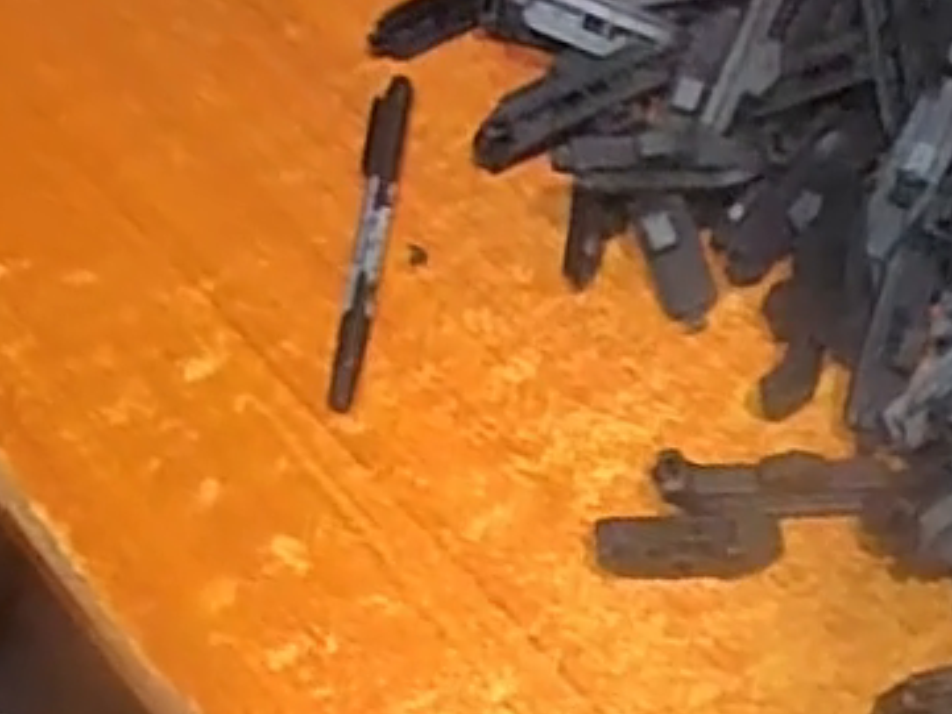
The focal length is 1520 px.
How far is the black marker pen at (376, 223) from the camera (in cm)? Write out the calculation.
Edge pixels: (397, 74), (340, 413)
True span across the line of sight ≈ 11.1 cm
Span in pixels = sqrt((397 - 340)^2 + (413 - 74)^2) = 344 px
Depth = focal length * true span / span in pixels = 1520 * 11.1 / 344 = 49.0 cm
